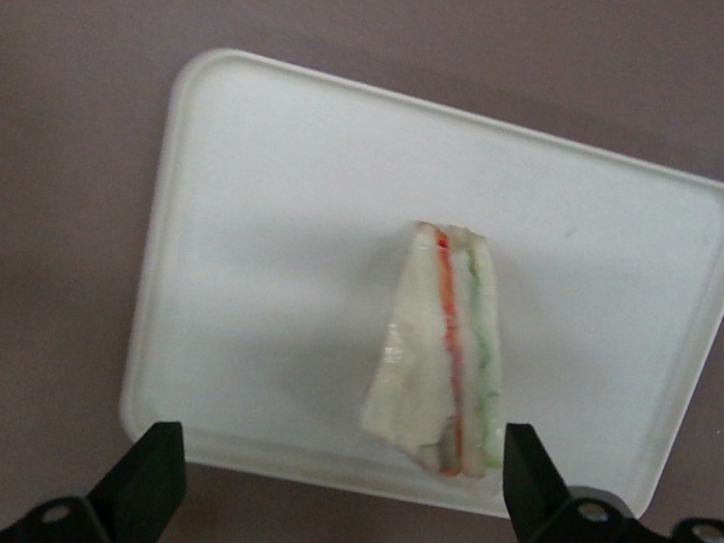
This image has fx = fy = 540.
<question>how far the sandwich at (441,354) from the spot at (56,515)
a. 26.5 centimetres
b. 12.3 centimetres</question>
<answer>a</answer>
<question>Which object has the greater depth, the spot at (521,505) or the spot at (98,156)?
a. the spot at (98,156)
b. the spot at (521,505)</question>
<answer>a</answer>
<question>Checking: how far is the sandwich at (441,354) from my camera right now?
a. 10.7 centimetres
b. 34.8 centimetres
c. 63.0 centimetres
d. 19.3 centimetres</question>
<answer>b</answer>
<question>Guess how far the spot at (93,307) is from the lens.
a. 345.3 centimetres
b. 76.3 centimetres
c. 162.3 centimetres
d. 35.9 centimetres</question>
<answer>d</answer>
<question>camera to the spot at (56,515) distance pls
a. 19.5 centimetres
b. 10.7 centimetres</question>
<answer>b</answer>
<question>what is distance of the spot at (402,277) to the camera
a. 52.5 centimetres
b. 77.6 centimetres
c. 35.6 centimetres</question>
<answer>c</answer>
